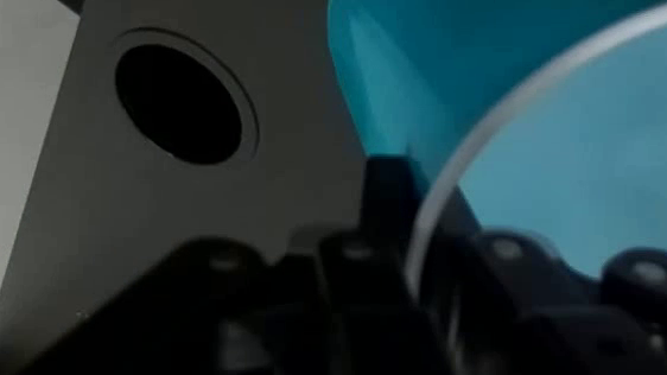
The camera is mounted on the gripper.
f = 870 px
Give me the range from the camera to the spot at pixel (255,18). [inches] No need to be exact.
14in
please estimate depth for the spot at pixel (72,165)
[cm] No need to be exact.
49cm
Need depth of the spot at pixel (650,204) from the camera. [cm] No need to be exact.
21cm
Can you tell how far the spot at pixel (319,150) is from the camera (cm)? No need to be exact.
40cm
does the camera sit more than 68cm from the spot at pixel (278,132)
no
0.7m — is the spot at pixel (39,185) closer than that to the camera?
yes
